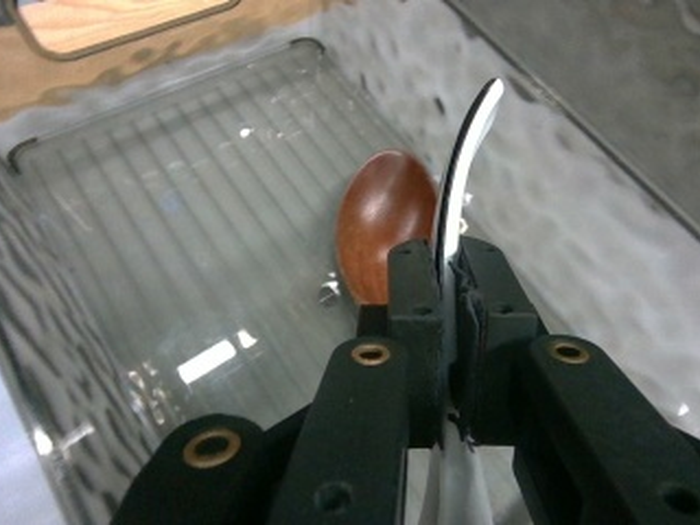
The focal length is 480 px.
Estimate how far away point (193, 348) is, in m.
0.17
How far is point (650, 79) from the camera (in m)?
0.21
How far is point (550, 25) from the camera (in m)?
0.23
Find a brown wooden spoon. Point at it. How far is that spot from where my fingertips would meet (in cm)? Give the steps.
Where the fingertips would meet: at (436, 295), depth ~ 11.4 cm
Brown wooden spoon: at (386, 224), depth ~ 17.5 cm
Forward = object depth - fingertip depth = 17.5 - 11.4 = 6.1 cm
Right of the fingertips ~ -1.3 cm
Down from the fingertips ~ -2.2 cm
Distance = sqrt(forward**2 + right**2 + down**2) = sqrt(6.1**2 + (-1.3)**2 + (-2.2)**2) = 6.6 cm
